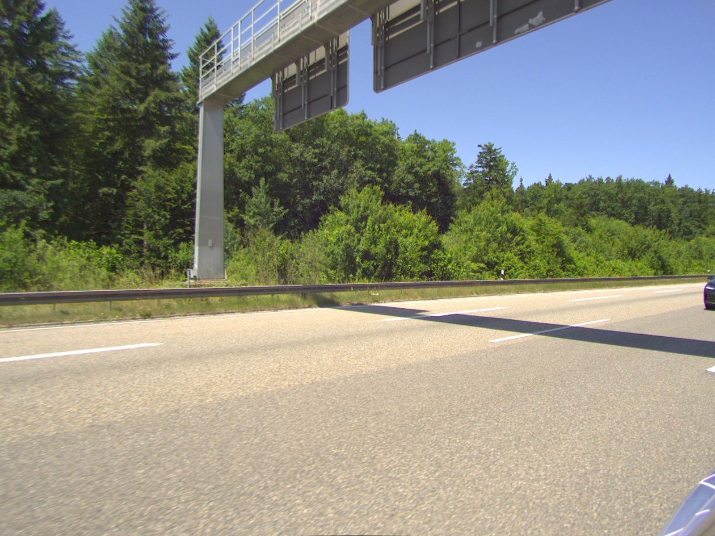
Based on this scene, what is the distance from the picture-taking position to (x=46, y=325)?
11.1 metres

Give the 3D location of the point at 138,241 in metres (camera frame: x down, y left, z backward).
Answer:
(-2.26, 19.16, -38.78)

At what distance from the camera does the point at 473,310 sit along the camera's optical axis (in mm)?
14682

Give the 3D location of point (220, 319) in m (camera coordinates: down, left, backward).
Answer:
(1.37, 3.78, -12.30)

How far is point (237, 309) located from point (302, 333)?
545 centimetres

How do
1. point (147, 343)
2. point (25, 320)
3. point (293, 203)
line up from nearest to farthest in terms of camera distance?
1. point (147, 343)
2. point (25, 320)
3. point (293, 203)

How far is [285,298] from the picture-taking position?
16.3 m

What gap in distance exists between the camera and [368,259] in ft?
81.3

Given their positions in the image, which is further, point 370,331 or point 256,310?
point 256,310

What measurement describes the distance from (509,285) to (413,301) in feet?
31.7

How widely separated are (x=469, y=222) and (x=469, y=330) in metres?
25.6

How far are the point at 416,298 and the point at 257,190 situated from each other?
89.1 ft

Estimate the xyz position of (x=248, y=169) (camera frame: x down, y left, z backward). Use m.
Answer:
(-9.38, 10.82, -43.90)

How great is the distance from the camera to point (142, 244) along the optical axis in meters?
37.6

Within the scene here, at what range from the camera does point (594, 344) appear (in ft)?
27.7

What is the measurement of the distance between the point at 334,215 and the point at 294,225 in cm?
1899

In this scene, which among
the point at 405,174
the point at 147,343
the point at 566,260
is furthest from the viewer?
the point at 405,174

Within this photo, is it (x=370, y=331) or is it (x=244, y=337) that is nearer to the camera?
(x=244, y=337)

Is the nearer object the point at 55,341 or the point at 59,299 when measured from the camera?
the point at 55,341

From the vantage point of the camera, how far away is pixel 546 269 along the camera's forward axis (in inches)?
1325

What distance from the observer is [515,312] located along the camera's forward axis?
14.2m

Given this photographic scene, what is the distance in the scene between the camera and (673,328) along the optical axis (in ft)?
34.9

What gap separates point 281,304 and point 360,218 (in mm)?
10520
